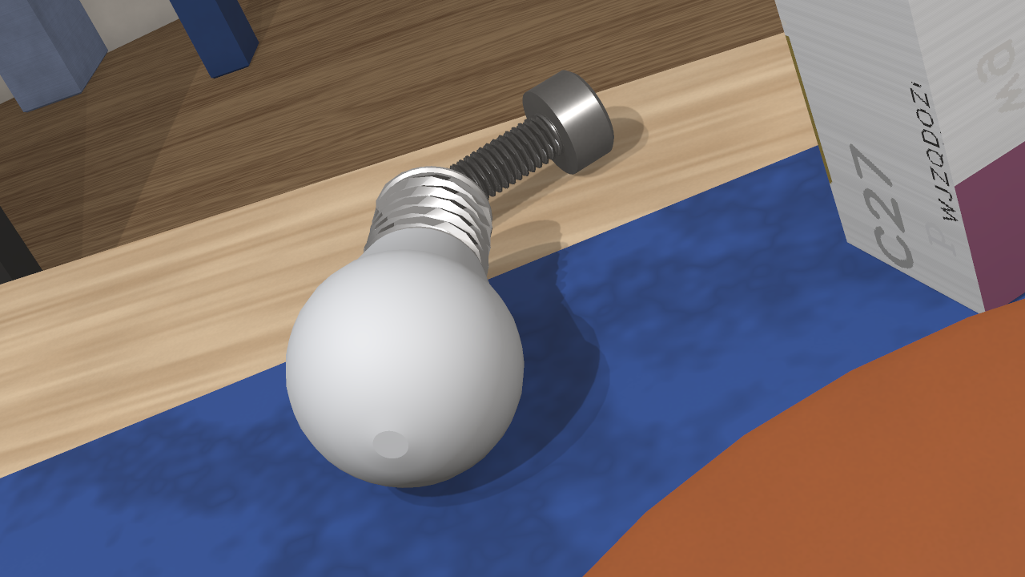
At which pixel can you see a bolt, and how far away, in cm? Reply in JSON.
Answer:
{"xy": [545, 134], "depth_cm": 34.5}

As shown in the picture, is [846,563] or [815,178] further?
[815,178]

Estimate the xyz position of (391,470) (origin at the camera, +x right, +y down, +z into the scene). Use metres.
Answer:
(-0.021, 0.032, 0.257)

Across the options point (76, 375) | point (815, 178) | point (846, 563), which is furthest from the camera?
point (76, 375)

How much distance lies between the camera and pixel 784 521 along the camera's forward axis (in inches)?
8.24

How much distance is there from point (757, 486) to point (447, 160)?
192mm

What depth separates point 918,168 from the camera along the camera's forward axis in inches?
9.76

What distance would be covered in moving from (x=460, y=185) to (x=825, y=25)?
0.088m

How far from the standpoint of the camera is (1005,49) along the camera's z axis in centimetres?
23.5

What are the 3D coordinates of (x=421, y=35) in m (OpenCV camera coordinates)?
(-0.136, -0.379, 2.197)

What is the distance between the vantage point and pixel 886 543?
205 mm

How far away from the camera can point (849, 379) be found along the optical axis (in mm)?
221

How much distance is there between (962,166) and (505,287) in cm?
11.4

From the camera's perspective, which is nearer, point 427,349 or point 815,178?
point 427,349

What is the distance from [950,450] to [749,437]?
2.9 cm

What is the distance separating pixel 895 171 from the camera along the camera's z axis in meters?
0.255

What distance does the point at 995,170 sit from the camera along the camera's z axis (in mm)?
243

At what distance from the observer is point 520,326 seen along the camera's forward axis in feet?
1.012
